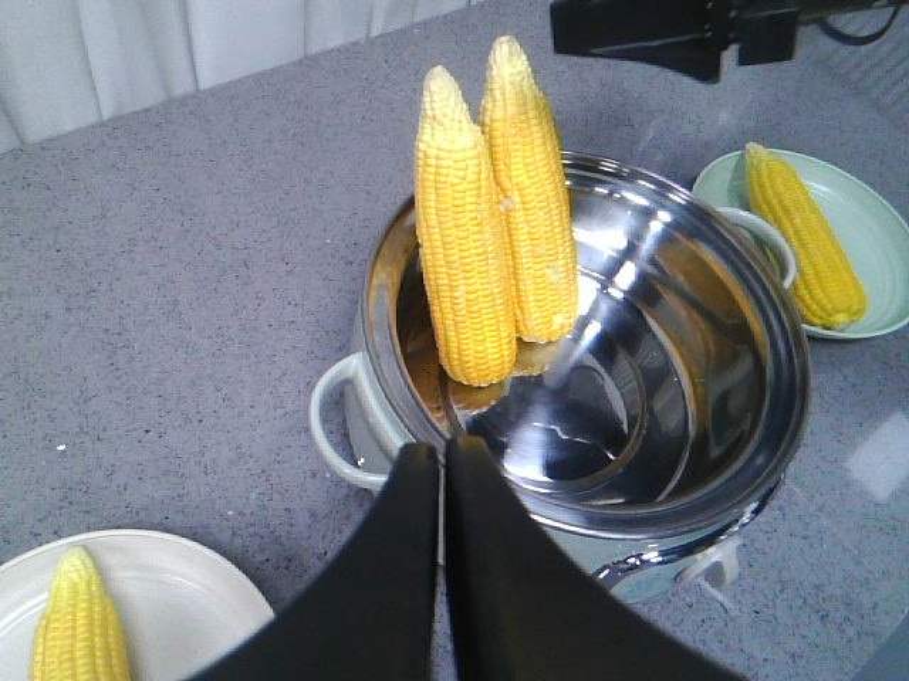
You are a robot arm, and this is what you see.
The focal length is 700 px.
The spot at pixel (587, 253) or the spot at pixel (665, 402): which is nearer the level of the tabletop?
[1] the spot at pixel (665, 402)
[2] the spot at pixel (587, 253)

1

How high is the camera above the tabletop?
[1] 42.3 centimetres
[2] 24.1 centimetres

1

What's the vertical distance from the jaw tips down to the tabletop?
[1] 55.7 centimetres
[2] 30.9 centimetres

2

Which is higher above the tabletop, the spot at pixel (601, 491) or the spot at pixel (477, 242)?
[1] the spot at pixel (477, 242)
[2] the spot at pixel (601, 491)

1

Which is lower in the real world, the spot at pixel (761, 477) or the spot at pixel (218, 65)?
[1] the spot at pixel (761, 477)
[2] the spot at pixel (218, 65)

2

